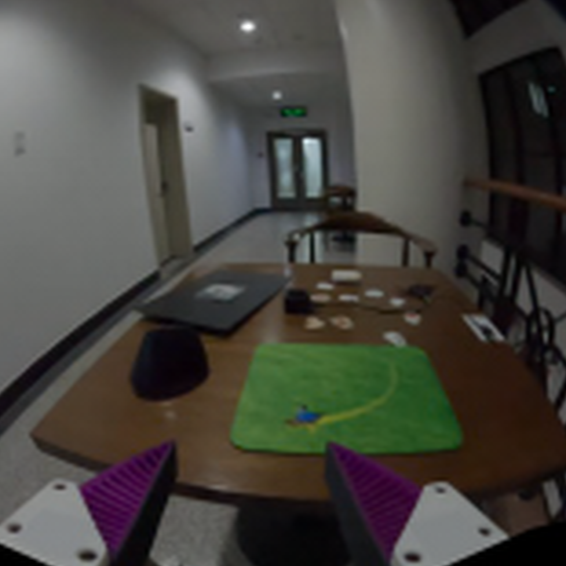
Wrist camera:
Q1. Do you think the wooden table seen at (115, 418) or the mouse seen at (169, 359) is closer to the camera? Tell me briefly.
A1. It looks like the wooden table is nearer.

Q2. What is the depth value of the laptop seen at (206, 297)? Tell me briefly.
A2. Looks like 64.4 centimeters.

Q3. Please tell me the depth of the spot at (125, 144) as seen from the camera. Tell me briefly.
A3. 237.2 centimeters.

Q4. Looking at this photo, what's the depth of the green mat seen at (334, 396)? Tell me briefly.
A4. 36.3 centimeters from the camera.

Q5. Let me know how far beyond the spot at (228, 403) the spot at (253, 370) sits along the viewing direction. Tell me briefly.
A5. By about 5.9 centimeters.

Q6. Please report the distance between the lens and the spot at (107, 545). Tell me briefly.
A6. That's 5.4 centimeters.

Q7. What's the 3D distance the wooden table seen at (115, 418) to the laptop seen at (206, 297)? Tell me briefly.
A7. I get 35.1 centimeters.

Q8. So how far away from us is the spot at (166, 220) in this picture? Tell me briefly.
A8. Around 369.3 centimeters.

